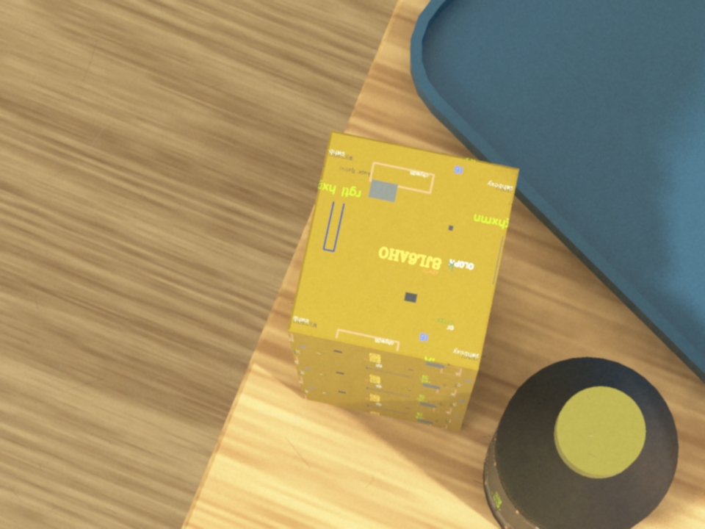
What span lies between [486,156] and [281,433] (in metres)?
0.140

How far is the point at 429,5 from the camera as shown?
41.74 inches

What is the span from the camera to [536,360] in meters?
1.051

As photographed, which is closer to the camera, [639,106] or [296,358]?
[296,358]

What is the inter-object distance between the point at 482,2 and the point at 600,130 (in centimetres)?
7.3

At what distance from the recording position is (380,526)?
1040 millimetres

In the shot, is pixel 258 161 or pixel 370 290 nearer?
pixel 370 290

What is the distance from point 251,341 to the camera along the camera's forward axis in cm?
178.9

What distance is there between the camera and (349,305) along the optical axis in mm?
858

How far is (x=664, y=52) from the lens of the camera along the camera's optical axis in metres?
1.070

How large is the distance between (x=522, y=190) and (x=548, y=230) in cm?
2.4

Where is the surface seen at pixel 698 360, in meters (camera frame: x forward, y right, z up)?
(1.034, 0.140, -0.039)

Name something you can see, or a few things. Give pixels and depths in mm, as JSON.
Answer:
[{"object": "box", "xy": [399, 279], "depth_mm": 859}]

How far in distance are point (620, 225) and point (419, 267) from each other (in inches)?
8.54

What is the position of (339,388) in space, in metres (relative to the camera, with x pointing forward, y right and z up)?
(0.986, -0.005, -0.048)

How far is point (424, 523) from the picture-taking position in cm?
104.0

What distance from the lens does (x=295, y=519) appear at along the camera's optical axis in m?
1.041

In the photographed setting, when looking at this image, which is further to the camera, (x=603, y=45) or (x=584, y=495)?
(x=603, y=45)
